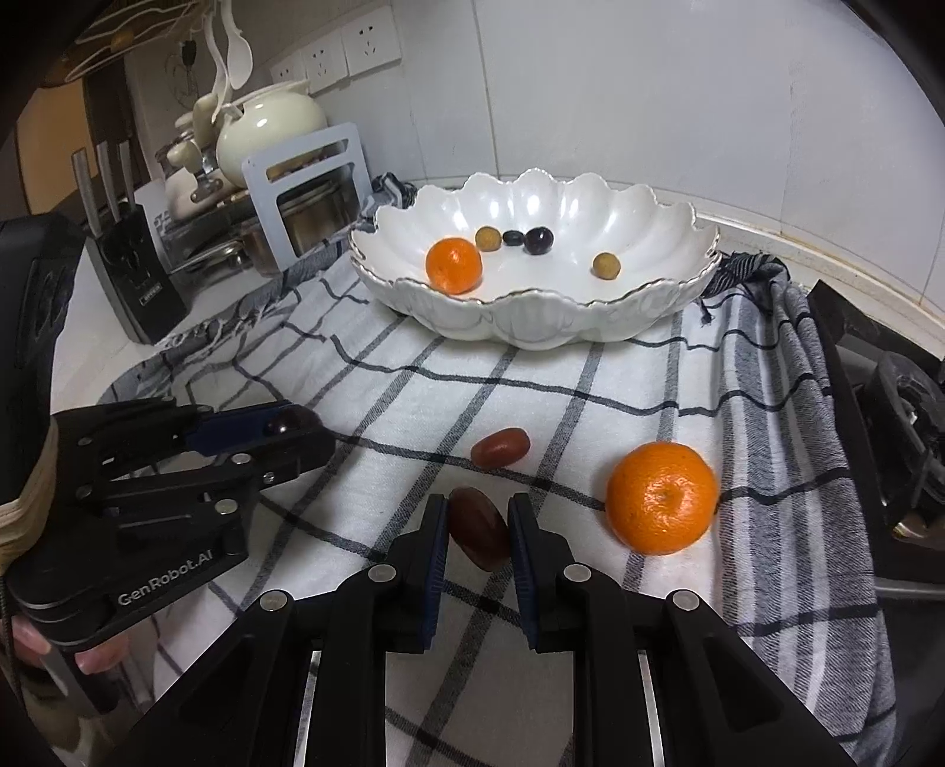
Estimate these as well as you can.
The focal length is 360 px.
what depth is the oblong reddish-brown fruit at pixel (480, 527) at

I'd say 11.1 centimeters.

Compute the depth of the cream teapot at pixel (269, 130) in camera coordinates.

28.6 centimeters.

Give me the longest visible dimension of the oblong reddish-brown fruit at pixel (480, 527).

Probably 3.0 centimeters.

